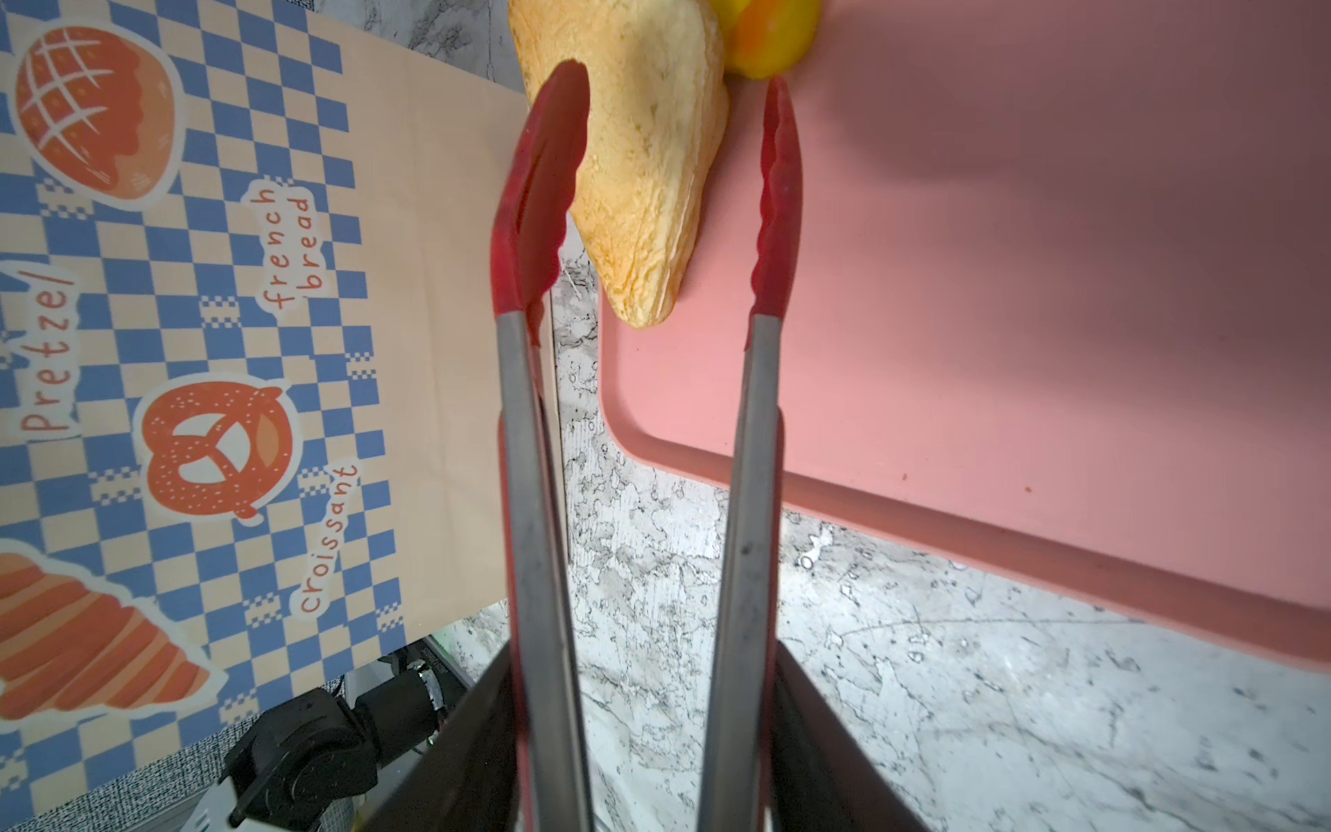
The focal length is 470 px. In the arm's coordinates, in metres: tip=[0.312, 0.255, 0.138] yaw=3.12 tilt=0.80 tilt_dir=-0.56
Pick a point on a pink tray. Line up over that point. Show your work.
Pink tray: at (1056, 362)
Going straight down, the gripper lands at: (640, 666)
Offset right in the picture ≈ 0.061 m
Offset up in the picture ≈ 0.057 m
Picture right, in the arm's axes = (cos(yaw), sin(yaw)) = (cos(3.12), sin(3.12)) = (-1.000, 0.022)
Picture up, in the arm's axes = (-sin(yaw), cos(yaw)) = (-0.022, -1.000)
Move = offset right · picture right + offset up · picture up = 0.061 · (-1.000, 0.022) + 0.057 · (-0.022, -1.000) = (-0.062, -0.056) m
New position = tip + move = (0.312, 0.255) + (-0.062, -0.056) = (0.250, 0.199) m
Distance to move = √((-0.062)² + (-0.056)²) = 0.084 m
Lined up to begin with (within 0.02 m)? 0.084 ≥ 0.02, so no
